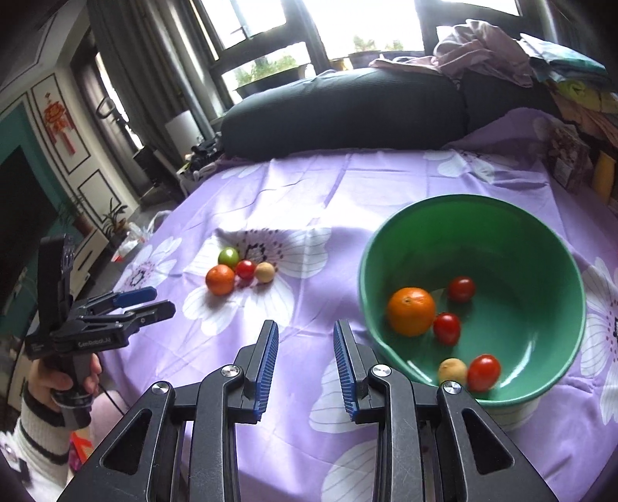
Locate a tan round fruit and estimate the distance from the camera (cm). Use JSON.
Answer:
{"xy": [452, 371], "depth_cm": 14.9}

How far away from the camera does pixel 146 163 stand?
1.129 m

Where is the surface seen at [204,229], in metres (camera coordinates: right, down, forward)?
(-0.216, -0.075, 0.458)

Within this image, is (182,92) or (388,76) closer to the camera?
(388,76)

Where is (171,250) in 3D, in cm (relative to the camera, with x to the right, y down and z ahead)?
(-29.3, -3.2, 45.2)

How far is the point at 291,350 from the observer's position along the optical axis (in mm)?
229

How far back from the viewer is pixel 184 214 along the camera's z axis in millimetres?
554

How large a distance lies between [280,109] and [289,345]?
2.076 feet

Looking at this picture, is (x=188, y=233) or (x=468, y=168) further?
(x=188, y=233)

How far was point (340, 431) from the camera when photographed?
14.1 cm

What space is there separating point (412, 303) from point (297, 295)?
134 millimetres

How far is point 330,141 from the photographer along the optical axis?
563 mm

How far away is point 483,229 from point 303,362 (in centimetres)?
23.3

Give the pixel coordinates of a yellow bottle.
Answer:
(603,178)

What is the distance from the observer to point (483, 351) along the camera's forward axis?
0.533ft

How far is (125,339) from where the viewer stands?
142 millimetres

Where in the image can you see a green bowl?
(541, 239)

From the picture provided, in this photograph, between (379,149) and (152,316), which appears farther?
(379,149)

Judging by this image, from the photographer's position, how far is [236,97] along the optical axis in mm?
1209

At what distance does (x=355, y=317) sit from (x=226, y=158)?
0.762m
